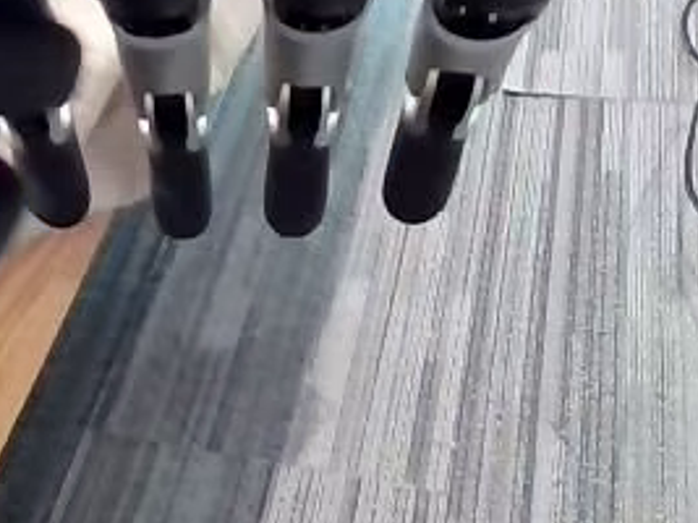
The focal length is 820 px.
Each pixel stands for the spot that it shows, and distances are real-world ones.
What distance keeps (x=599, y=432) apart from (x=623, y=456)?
26 millimetres

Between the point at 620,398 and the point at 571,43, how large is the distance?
46.5 centimetres

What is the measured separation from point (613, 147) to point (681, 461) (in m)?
0.351

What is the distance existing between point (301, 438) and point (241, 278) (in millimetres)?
187

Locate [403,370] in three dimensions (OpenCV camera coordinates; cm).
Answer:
(4.7, 9.5, 70.7)

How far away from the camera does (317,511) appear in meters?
0.621

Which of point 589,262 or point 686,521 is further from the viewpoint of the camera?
point 589,262

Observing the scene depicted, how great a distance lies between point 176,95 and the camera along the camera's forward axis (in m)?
0.159

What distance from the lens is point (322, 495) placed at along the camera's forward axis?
62.9 centimetres

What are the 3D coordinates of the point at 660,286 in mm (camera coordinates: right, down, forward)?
(272, 25, 752)

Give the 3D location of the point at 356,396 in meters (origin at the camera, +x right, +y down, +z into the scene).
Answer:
(0.007, 0.115, 0.691)

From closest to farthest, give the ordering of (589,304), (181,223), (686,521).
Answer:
(181,223) → (686,521) → (589,304)

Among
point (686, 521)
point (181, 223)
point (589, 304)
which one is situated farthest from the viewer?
point (589, 304)

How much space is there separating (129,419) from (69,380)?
0.242ft

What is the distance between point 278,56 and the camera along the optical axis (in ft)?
0.512

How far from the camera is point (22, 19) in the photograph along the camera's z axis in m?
0.068

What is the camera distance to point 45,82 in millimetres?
73

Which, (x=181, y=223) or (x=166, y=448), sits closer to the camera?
(x=181, y=223)

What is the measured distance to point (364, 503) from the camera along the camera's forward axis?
2.051ft

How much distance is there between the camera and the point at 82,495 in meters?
0.630

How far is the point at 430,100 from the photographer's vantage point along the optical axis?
14.8 centimetres

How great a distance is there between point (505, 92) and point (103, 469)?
23.04 inches

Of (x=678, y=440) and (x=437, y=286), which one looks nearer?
(x=678, y=440)
